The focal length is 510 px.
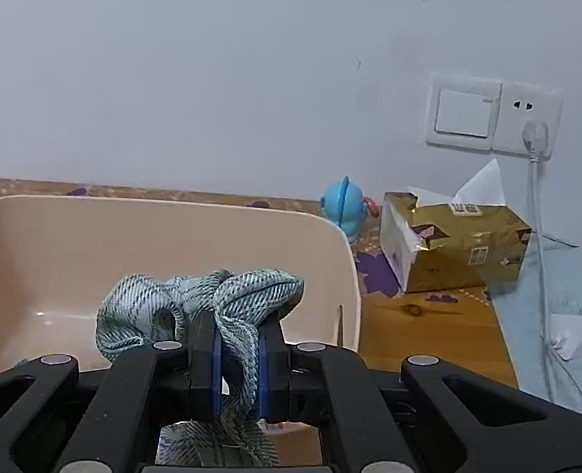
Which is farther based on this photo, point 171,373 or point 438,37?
point 438,37

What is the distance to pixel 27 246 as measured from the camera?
15.85 inches

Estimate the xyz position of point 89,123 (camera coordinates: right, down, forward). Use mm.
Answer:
(-267, -150, 634)

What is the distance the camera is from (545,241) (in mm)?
640

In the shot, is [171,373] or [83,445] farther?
[171,373]

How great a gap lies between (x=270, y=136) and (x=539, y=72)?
1.144 feet

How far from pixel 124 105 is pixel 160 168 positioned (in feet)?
0.32

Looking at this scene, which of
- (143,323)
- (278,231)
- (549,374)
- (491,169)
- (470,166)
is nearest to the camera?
(143,323)

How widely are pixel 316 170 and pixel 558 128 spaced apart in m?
0.32

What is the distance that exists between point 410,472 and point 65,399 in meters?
0.06

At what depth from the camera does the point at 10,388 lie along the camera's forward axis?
0.250 ft

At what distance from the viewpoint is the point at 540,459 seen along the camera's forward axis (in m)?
0.06

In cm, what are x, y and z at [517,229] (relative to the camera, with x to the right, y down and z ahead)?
(22.7, -0.5, 47.8)

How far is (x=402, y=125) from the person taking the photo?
1.980 ft

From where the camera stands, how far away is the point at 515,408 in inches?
3.01

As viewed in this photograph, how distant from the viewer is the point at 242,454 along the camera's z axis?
0.402ft

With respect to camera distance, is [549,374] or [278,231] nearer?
[278,231]

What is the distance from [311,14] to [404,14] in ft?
0.35

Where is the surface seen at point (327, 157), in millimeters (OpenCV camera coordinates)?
(46, -98, 632)

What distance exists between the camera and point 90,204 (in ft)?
1.26

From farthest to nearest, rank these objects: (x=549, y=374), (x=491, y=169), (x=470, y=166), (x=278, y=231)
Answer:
(x=470, y=166)
(x=491, y=169)
(x=549, y=374)
(x=278, y=231)

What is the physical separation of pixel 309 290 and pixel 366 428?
324mm

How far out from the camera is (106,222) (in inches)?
15.43
